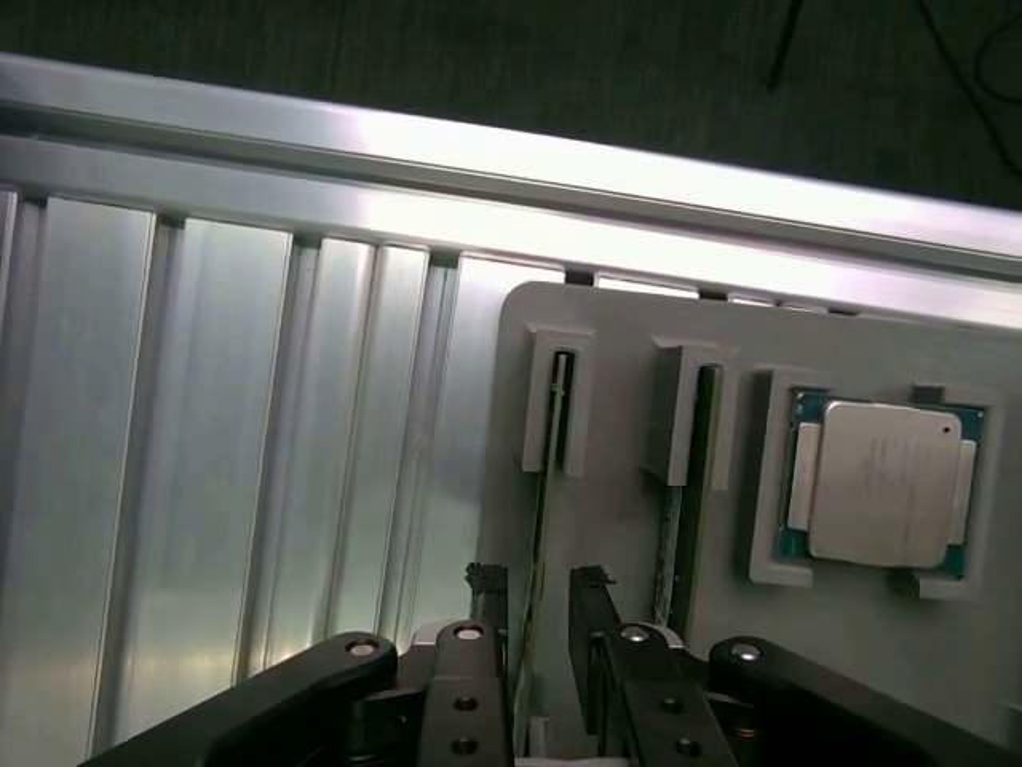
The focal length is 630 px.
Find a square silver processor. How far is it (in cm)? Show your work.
Position in the image: (888, 456)
Edges: (876, 564), (892, 407)
Size in the image = sqrt((892 - 876)^2 + (564 - 407)^2) = 158 px
Physical size: about 4.2 cm
Depth = focal length * physical size / size in the image = 630 * 4.2 / 158 = 16.7 cm
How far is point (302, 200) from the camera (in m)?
0.180
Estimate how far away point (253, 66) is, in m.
0.988
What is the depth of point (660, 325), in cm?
17.8
